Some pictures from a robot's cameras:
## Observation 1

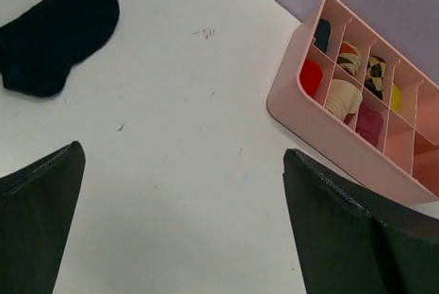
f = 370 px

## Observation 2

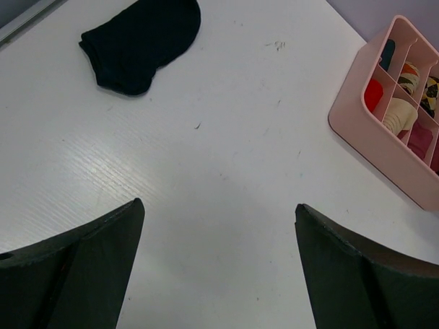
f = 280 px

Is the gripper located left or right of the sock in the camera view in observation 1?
Right.
